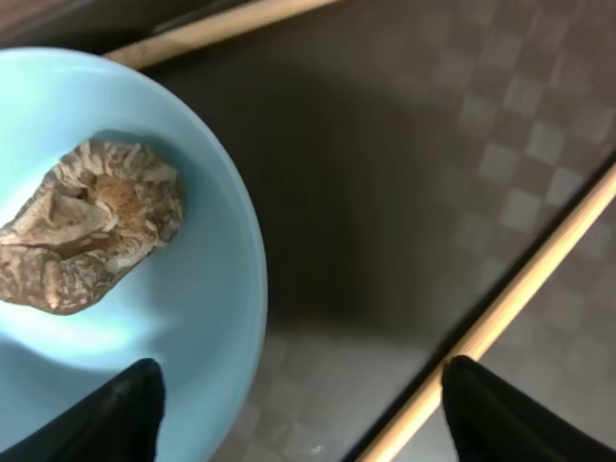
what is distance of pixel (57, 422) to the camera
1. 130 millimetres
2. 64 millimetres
2
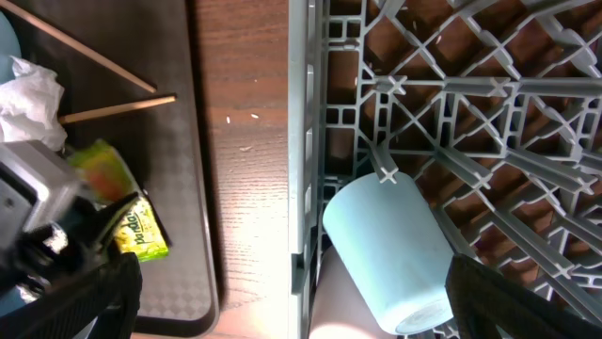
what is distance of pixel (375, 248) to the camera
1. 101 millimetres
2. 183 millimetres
2
